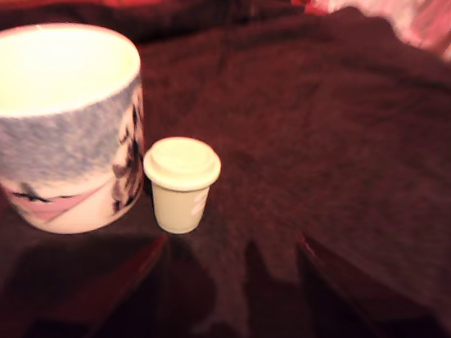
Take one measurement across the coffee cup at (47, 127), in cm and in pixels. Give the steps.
Actual span: about 10.7 cm
Edge pixels: (46, 24), (50, 232)
Span in pixels = sqrt((50 - 46)^2 + (232 - 24)^2) = 208 px
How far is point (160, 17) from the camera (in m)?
0.345
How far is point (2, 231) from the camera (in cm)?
18.8
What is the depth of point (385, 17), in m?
0.398
